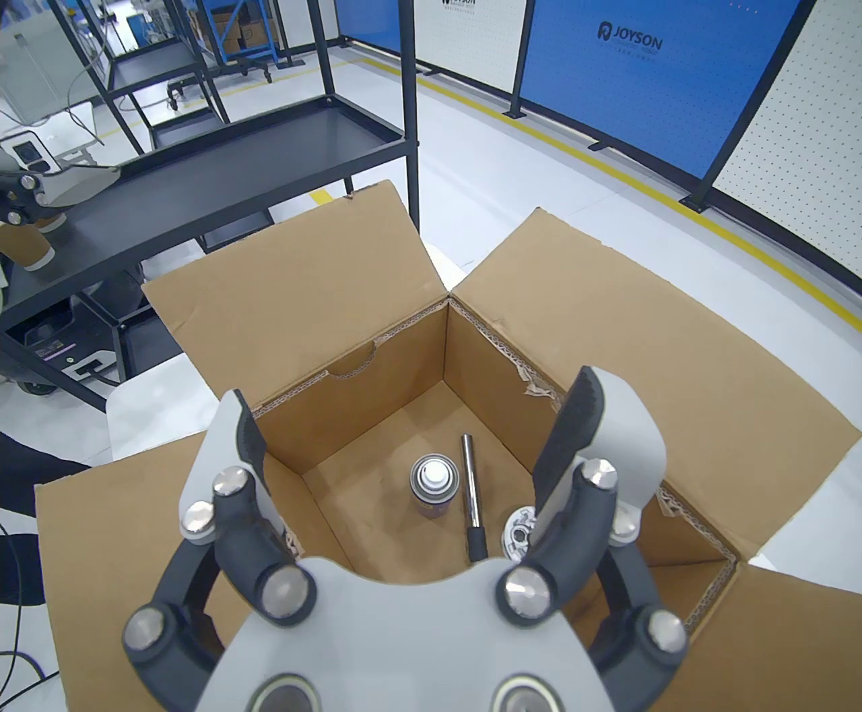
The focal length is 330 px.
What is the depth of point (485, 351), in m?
0.316
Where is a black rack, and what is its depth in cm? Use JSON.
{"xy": [269, 156], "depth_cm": 60.5}
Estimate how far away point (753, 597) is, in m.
0.180
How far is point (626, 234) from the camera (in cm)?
158.3
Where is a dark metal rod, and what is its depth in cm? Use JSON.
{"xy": [471, 495], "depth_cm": 35.0}
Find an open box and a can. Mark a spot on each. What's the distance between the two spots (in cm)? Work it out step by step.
Open box: pixel (377, 398), depth ≈ 36.2 cm
Can: pixel (431, 484), depth ≈ 29.0 cm
Offset in the image plane ≈ 8.8 cm
Depth offset = 36.2 − 29.0 = 7.2 cm
Straight-line distance = √(offset in the image plane² + depth offset²) = √(8.8² + 7.2²) = 11.4 cm
